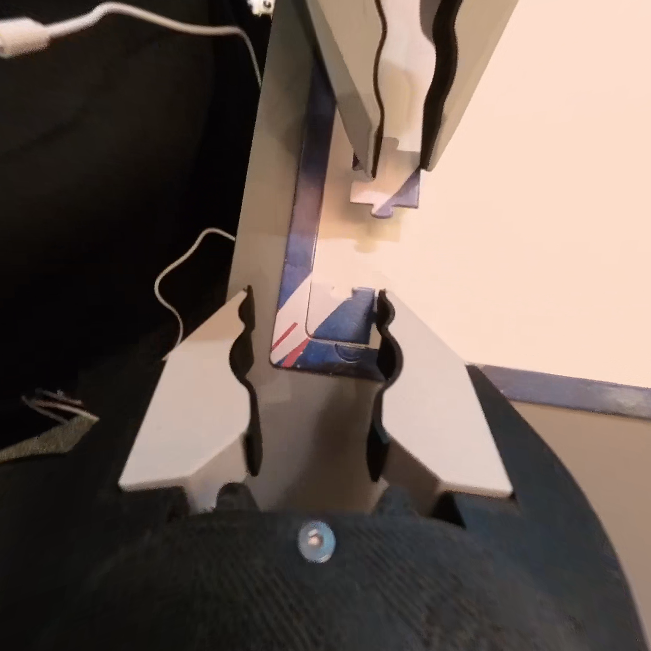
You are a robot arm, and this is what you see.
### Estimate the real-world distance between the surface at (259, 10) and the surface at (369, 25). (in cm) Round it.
16 cm

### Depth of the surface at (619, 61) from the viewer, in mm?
164 mm

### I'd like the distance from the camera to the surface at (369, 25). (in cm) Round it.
10 cm

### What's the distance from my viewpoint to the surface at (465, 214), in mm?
159 mm

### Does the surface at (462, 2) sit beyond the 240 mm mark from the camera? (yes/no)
no

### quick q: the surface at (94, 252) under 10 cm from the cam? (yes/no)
no

